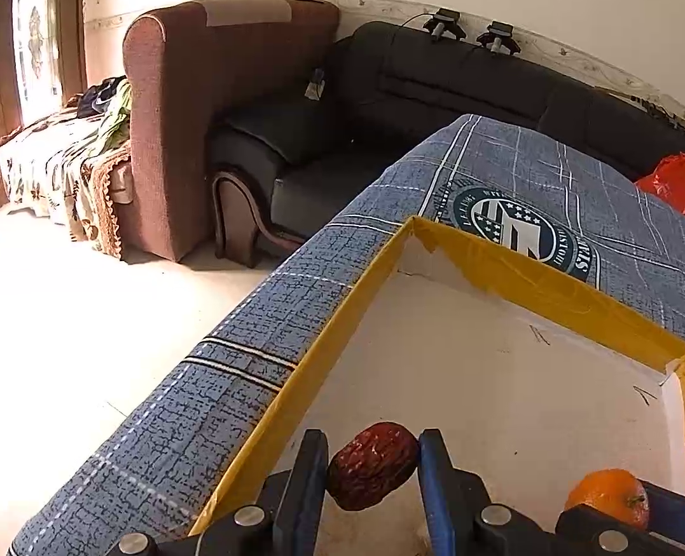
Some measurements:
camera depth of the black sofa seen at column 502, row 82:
1223 mm.
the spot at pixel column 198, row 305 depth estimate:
1258 mm.
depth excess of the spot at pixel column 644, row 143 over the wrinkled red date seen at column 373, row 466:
984 mm.
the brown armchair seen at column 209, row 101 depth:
1102 mm.
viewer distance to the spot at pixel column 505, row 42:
1234 mm.
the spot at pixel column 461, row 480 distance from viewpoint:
84 mm.
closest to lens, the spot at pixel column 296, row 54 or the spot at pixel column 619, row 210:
The spot at pixel column 619, row 210.
